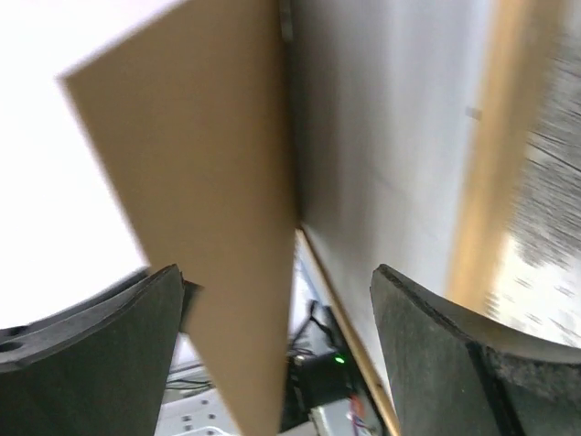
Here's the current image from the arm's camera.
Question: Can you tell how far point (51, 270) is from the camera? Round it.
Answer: Estimated at 68 cm.

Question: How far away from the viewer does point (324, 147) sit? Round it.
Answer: Roughly 44 cm.

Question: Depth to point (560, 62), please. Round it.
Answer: It's about 13 cm away.

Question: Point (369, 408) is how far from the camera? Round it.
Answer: 46 cm or so.

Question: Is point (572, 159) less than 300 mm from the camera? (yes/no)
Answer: Yes.

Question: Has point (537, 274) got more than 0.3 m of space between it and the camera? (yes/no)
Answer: No.

